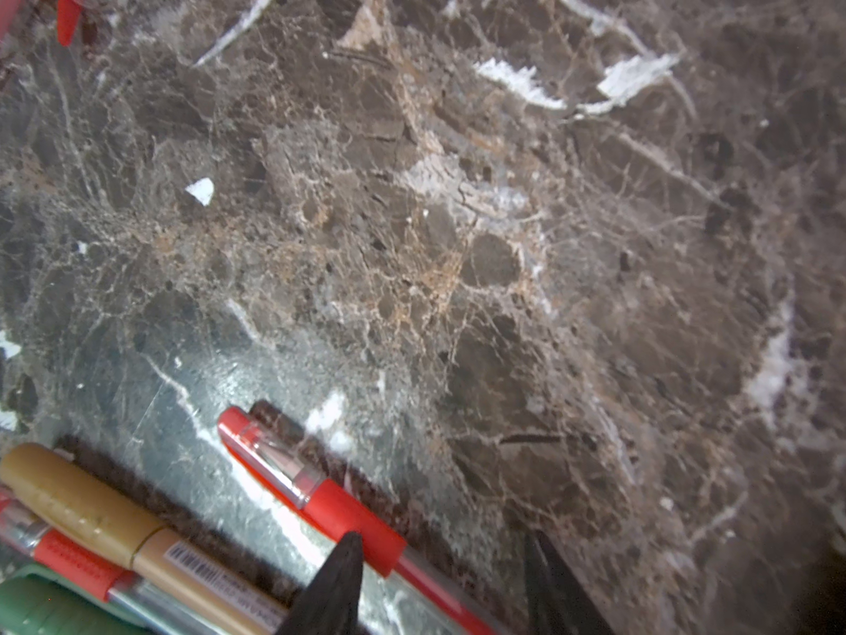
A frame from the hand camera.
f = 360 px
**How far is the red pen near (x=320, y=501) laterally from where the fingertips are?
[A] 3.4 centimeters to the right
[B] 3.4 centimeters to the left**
[B]

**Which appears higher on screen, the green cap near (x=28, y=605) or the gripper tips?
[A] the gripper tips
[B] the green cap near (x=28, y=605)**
[A]

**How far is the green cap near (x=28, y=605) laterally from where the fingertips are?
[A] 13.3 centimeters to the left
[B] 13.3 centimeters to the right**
[A]

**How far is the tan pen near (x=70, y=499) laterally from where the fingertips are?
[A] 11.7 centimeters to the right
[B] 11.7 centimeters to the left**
[B]

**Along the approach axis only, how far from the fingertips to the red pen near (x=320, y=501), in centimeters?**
0.8 centimeters

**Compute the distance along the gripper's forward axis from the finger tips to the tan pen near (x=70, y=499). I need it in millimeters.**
16 millimeters

